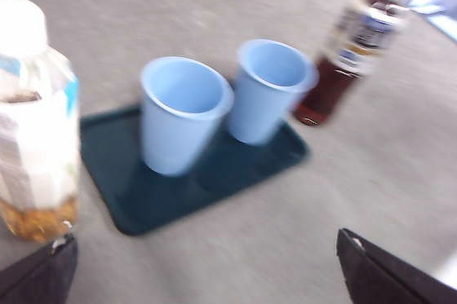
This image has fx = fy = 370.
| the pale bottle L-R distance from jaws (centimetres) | left by 11.5 |
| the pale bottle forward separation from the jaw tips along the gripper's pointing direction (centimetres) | 11.8 |
